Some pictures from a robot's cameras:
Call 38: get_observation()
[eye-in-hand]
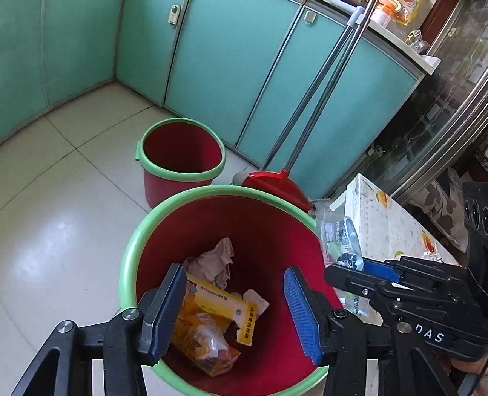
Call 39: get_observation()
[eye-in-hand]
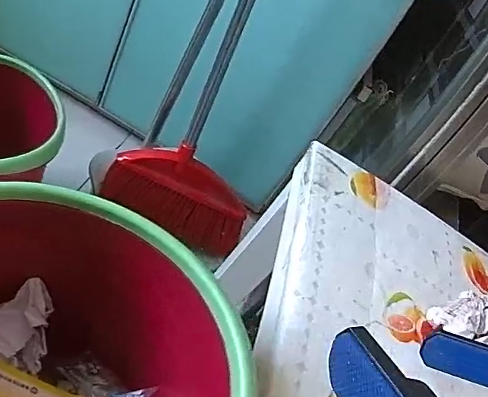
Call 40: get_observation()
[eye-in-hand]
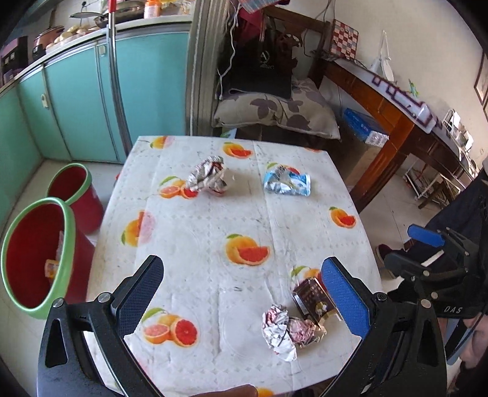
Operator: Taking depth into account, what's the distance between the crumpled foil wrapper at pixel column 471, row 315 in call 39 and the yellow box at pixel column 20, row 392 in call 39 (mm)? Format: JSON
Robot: {"estimate_mm": 407}
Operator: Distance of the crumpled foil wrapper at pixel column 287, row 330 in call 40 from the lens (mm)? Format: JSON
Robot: {"estimate_mm": 186}
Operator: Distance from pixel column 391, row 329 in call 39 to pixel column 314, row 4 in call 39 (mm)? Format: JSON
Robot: {"estimate_mm": 538}
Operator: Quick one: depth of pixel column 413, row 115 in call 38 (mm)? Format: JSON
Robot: {"estimate_mm": 619}
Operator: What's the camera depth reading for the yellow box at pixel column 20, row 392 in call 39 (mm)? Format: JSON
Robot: {"estimate_mm": 318}
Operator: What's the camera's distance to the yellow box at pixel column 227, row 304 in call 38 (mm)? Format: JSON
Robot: {"estimate_mm": 325}
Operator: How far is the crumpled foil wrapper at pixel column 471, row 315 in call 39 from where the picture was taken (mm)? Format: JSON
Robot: {"estimate_mm": 402}
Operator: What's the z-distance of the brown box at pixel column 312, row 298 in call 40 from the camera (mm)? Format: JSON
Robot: {"estimate_mm": 250}
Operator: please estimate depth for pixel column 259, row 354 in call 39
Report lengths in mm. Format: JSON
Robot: {"estimate_mm": 353}
